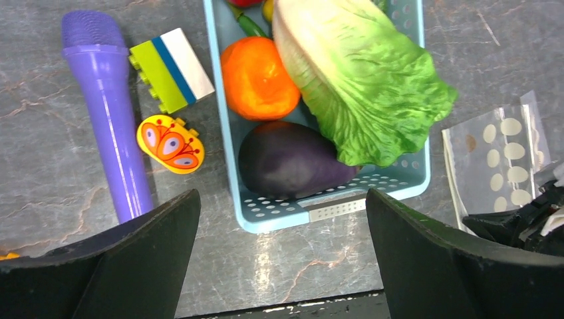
I need to move sideways to line up with the basket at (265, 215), and the move is 17 mm to the left.
Straight-line range from the fingertips to the eggplant: 112 mm.
Measured from the camera, the basket is 256 mm away.
